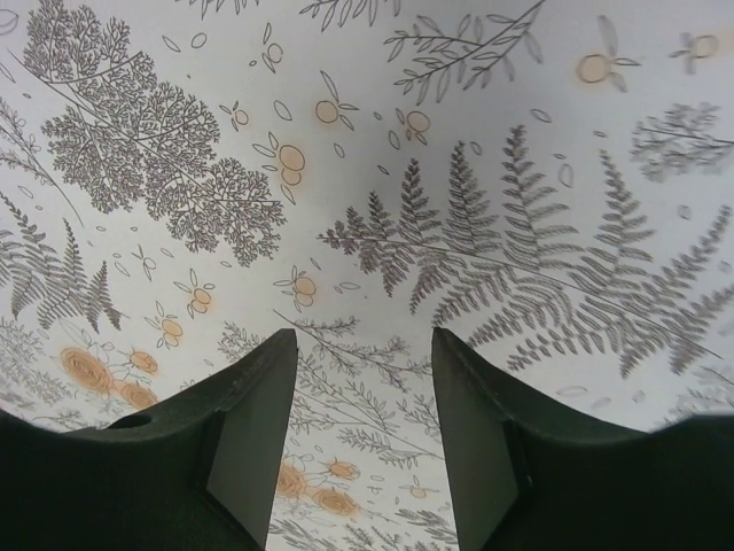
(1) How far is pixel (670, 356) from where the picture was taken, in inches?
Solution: It's 7.0 inches away.
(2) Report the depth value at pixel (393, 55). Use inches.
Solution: 5.8 inches.
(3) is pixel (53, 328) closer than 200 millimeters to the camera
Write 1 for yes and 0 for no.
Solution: 0
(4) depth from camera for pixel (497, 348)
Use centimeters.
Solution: Close to 19.8 centimeters.
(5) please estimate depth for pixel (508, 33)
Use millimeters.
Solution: 136 millimeters, roughly.
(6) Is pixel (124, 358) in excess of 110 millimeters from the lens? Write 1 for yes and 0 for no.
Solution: 1
